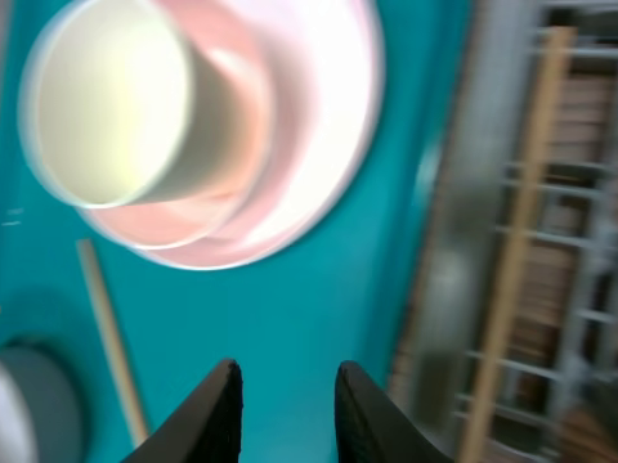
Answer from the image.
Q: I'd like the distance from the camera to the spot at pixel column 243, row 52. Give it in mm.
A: Approximately 177 millimetres.
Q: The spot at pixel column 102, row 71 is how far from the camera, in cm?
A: I'd say 14.5 centimetres.
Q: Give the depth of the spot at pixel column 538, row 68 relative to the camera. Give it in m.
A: It's 0.167 metres away.
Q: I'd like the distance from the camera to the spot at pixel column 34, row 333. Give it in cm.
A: The depth is 28.5 centimetres.
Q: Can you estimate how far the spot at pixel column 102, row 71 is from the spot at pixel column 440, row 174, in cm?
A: My estimate is 14.0 centimetres.
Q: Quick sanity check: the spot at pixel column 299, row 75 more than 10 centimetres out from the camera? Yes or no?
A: yes
